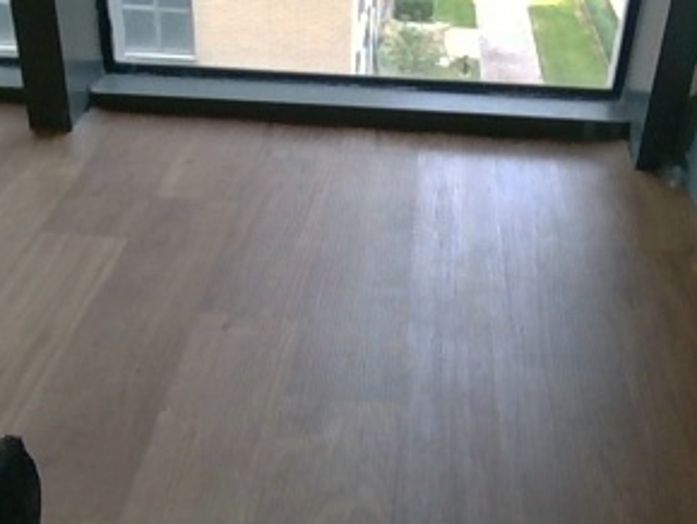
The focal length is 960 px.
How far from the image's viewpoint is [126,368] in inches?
2.90

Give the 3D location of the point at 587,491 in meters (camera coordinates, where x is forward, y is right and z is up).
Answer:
(0.064, 0.016, -0.015)

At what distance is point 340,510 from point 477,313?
25mm

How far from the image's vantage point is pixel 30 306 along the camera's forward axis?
80 millimetres

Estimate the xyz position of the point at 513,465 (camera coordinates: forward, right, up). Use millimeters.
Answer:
(66, 11, -14)

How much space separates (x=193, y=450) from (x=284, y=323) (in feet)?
0.054

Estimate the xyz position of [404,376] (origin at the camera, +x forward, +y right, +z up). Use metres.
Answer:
(0.074, 0.004, -0.009)

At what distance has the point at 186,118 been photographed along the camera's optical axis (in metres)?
0.114

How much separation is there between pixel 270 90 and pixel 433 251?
3.7 centimetres

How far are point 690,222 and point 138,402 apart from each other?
0.057 metres

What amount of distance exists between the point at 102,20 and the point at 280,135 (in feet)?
0.090

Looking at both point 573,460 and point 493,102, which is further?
point 493,102

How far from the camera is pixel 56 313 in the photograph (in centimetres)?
8.0

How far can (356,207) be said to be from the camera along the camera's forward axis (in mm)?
97

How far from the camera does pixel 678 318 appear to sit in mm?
81

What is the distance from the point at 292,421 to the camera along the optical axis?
69mm

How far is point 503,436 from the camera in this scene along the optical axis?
0.223 ft

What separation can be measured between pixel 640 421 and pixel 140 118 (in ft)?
0.229

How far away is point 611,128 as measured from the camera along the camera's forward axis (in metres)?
0.111

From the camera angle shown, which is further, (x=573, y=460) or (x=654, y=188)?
(x=654, y=188)
